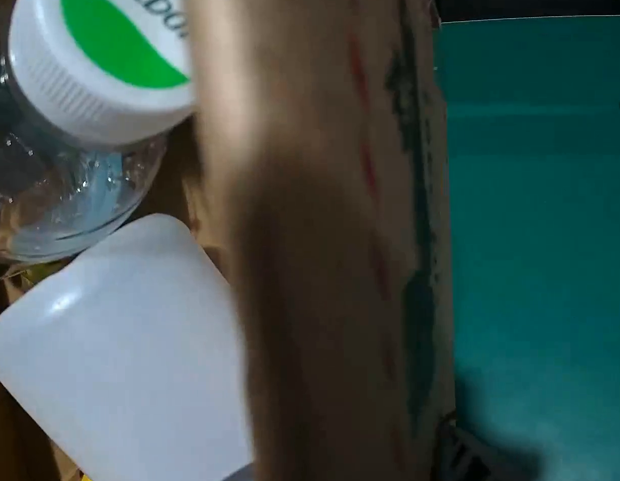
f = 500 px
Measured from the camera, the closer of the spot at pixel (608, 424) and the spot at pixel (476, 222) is the spot at pixel (608, 424).
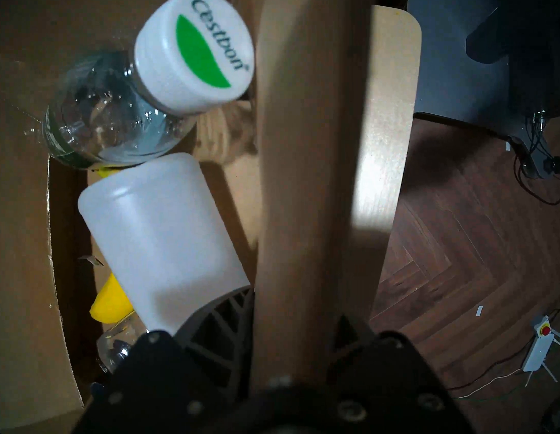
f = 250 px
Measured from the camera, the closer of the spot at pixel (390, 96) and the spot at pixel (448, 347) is the spot at pixel (390, 96).
